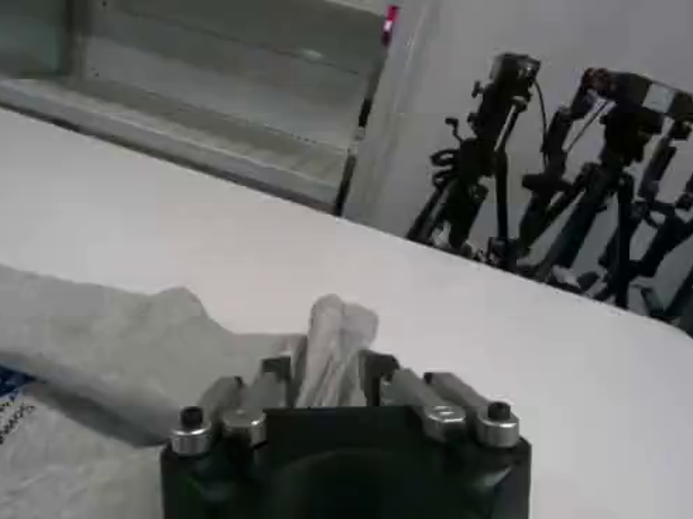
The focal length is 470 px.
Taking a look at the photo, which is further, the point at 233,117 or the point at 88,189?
the point at 233,117

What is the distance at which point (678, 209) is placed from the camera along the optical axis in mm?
1146

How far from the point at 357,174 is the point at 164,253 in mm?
972

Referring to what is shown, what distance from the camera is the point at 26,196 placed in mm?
397

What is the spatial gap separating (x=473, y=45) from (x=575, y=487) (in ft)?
4.256

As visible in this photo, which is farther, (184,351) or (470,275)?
(470,275)

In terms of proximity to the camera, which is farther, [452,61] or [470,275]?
[452,61]

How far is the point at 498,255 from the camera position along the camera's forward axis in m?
1.075

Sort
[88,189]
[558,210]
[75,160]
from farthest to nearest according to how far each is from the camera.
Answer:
[558,210], [75,160], [88,189]

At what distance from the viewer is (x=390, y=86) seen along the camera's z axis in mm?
1231

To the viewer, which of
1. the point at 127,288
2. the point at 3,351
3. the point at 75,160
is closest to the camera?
the point at 3,351

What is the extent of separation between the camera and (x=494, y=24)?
4.256 ft

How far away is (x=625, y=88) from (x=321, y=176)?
2.038 ft

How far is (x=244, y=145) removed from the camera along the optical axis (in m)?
1.091

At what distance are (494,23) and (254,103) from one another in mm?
689

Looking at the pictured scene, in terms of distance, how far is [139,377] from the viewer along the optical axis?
214 millimetres

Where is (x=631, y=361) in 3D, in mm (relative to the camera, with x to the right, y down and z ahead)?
(255, 92, 430)

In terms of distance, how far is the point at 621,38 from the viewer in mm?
1280

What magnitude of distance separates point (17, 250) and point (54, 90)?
1.004m

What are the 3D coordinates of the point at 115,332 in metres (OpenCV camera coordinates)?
(-0.124, 0.039, 0.242)

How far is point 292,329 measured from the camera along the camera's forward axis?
0.324m

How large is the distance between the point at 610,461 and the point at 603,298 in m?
0.987

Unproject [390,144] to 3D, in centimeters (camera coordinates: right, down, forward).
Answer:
(12.7, -33.9, 140.0)
